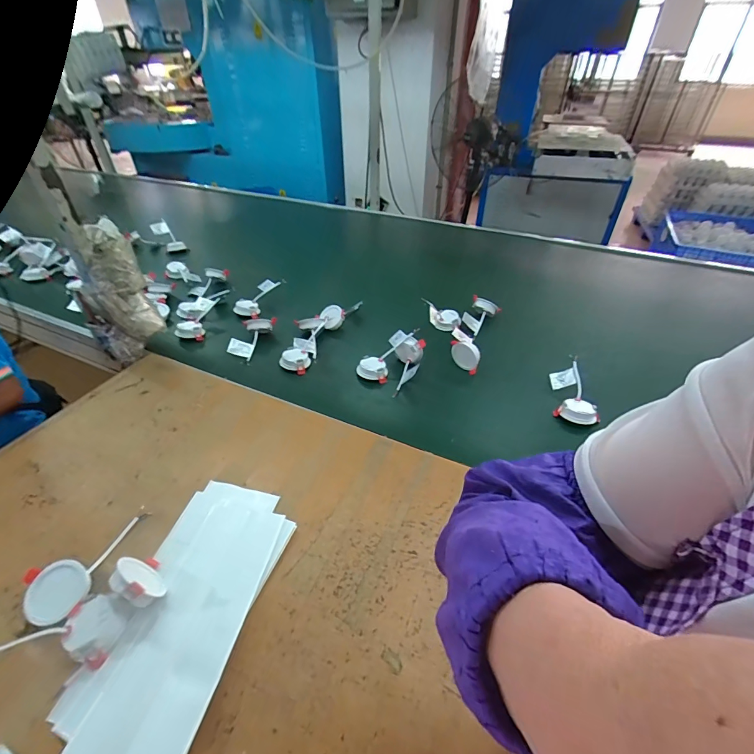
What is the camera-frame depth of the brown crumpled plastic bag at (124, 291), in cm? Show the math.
Edge pixels: (84, 224), (140, 358)
Actual size across the view ~ 33.2 cm
Size in the image = sqrt((140 - 84)**2 + (358 - 224)**2) = 145 px
Focal length ~ 390 px
Distance from the camera = focal length * actual size / size in the image = 390 * 33.2 / 145 = 89.3 cm
